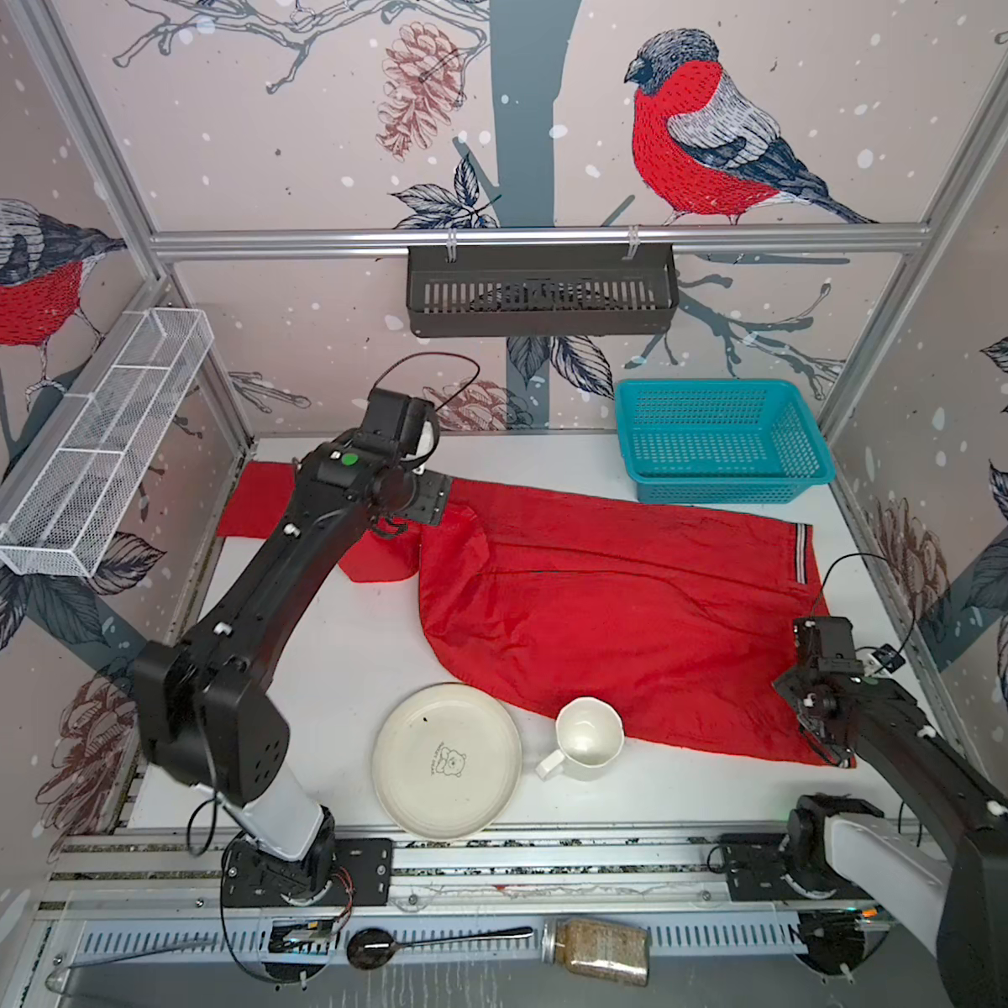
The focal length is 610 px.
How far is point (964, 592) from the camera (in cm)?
88.7
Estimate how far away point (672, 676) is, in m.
0.892
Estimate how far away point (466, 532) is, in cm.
99.7
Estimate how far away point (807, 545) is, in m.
1.052
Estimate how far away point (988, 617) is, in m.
0.845
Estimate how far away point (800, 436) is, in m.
1.128
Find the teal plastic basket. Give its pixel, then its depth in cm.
(743, 439), 124.0 cm
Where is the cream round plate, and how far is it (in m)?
(447, 762), 0.832 m
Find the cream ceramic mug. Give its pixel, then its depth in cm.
(590, 732), 81.7 cm
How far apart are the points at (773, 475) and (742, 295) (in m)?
0.344
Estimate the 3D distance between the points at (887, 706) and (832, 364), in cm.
77.3
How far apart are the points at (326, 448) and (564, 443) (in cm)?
75.2
